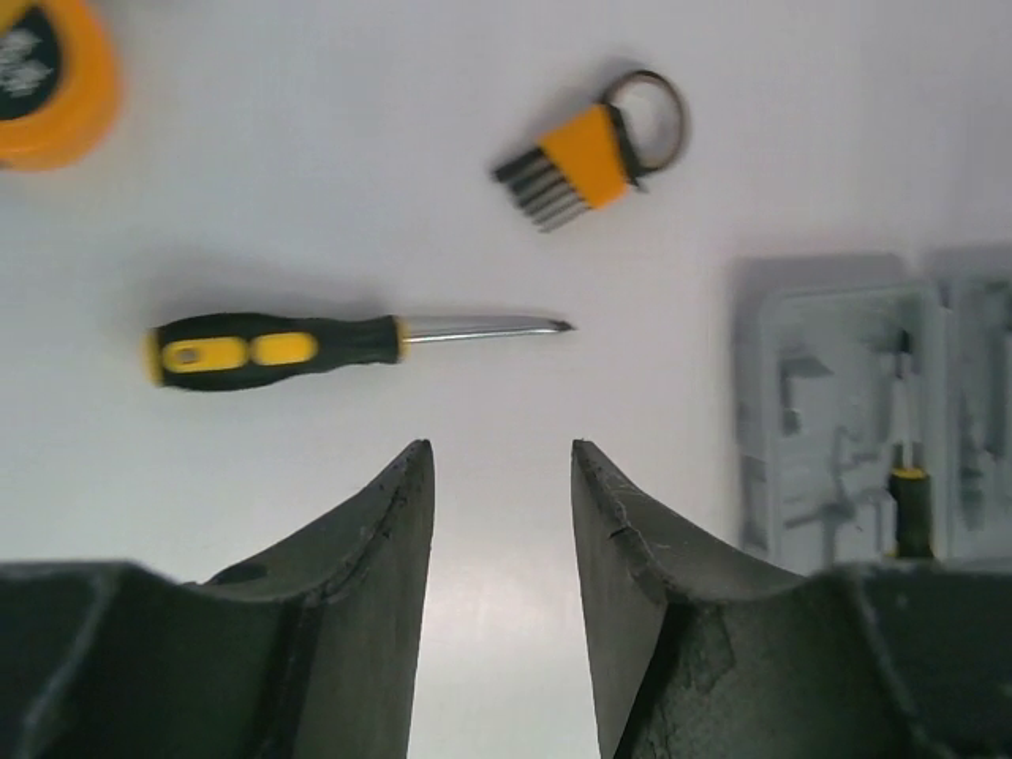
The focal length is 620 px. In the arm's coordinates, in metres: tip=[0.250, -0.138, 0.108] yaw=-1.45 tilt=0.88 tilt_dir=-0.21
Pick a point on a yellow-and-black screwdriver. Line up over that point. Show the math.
Yellow-and-black screwdriver: pixel (215, 351)
Where the gripper would land: (411, 415)
Gap right in the picture: about -0.067 m
Gap up in the picture: about 0.026 m
Picture right, in the arm's axes = (cos(yaw), sin(yaw)) = (cos(-1.45), sin(-1.45)) = (0.121, -0.993)
Picture up, in the arm's axes = (-sin(yaw), cos(yaw)) = (0.993, 0.121)
Move = gap right * picture right + gap up * picture up = -0.067 * (0.121, -0.993) + 0.026 * (0.993, 0.121) = (0.018, 0.070) m
Target = tip + move = (0.250, -0.138) + (0.018, 0.070) = (0.268, -0.068) m
Length of the move = sqrt(0.018^2 + 0.070^2) = 0.072 m
Already lined up (within 0.02 m)? 0.072 >= 0.02, so no
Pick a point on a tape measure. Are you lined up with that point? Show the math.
Tape measure: pixel (57, 64)
Where the gripper would land: (411, 415)
Gap right in the picture: about -0.107 m
Gap up in the picture: about 0.109 m
Picture right, in the arm's axes = (cos(yaw), sin(yaw)) = (cos(-1.45), sin(-1.45)) = (0.121, -0.993)
Picture up, in the arm's axes = (-sin(yaw), cos(yaw)) = (0.993, 0.121)
Move = gap right * picture right + gap up * picture up = -0.107 * (0.121, -0.993) + 0.109 * (0.993, 0.121) = (0.095, 0.119) m
Target = tip + move = (0.250, -0.138) + (0.095, 0.119) = (0.345, -0.019) m
Length of the move = sqrt(0.095^2 + 0.119^2) = 0.152 m
Lined up (within 0.02 m)? 0.152 >= 0.02, so no
